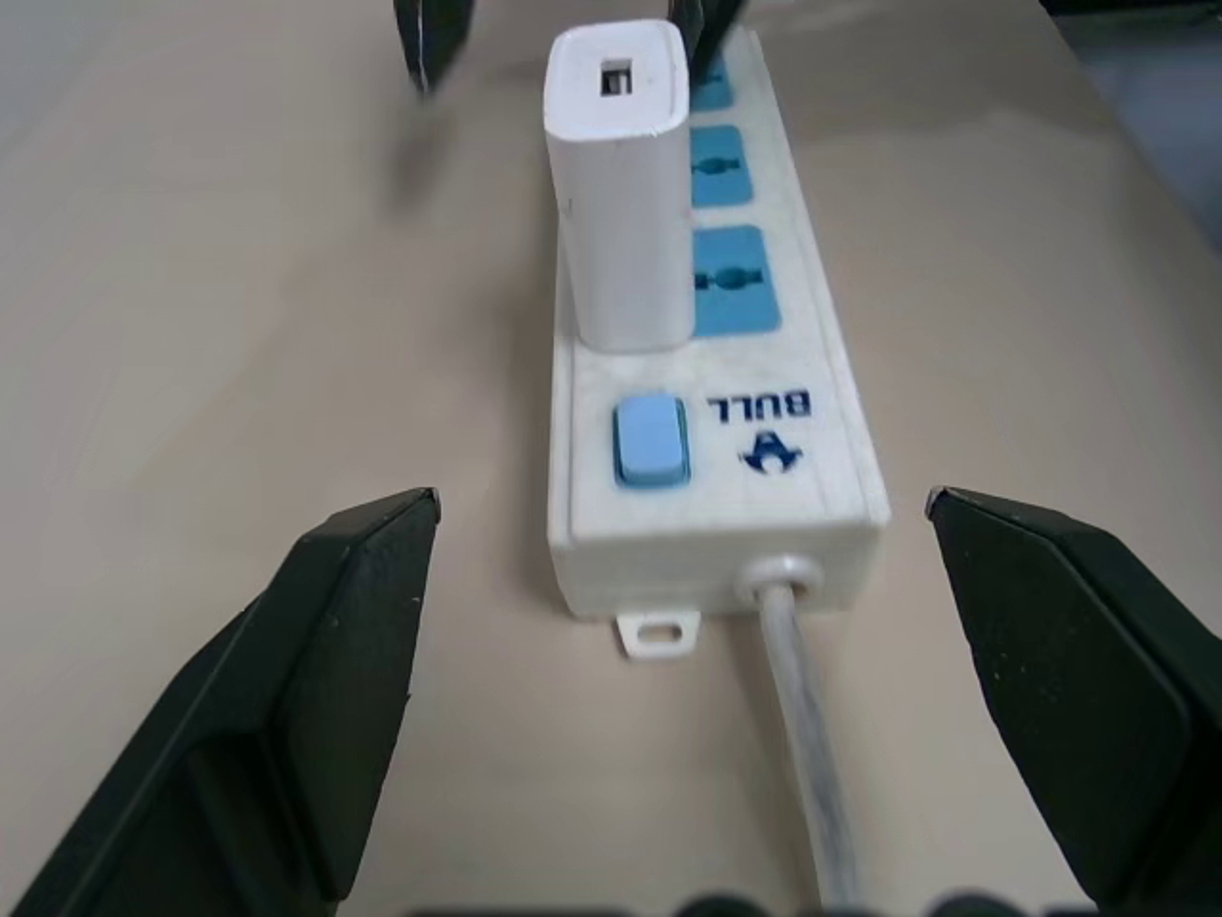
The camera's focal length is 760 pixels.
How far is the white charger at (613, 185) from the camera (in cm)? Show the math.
Physical size ≈ 2.5 cm
Edges: (554, 187), (689, 184)
Apparent size = √((689 − 554)² + (187 − 184)²) = 135 px
Distance = focal length × physical size ÷ apparent size = 760 × 2.5 ÷ 135 = 14.1 cm
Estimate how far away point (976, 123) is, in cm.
26.1
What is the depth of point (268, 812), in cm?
6.3
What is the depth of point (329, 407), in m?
0.216
